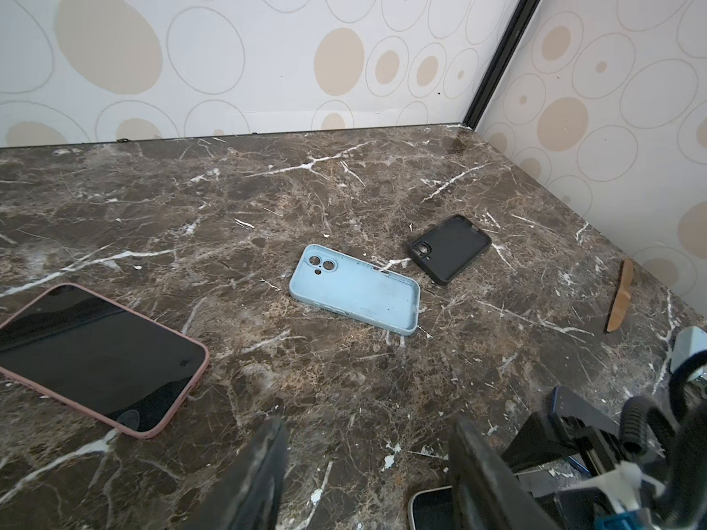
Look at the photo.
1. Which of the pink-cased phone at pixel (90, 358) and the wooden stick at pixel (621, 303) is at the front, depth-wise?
pink-cased phone
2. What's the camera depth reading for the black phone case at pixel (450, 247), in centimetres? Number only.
43.6
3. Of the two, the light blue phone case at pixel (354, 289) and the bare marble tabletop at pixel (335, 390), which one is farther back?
light blue phone case
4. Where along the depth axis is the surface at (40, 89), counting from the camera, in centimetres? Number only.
38.3
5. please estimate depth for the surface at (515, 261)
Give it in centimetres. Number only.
45.8
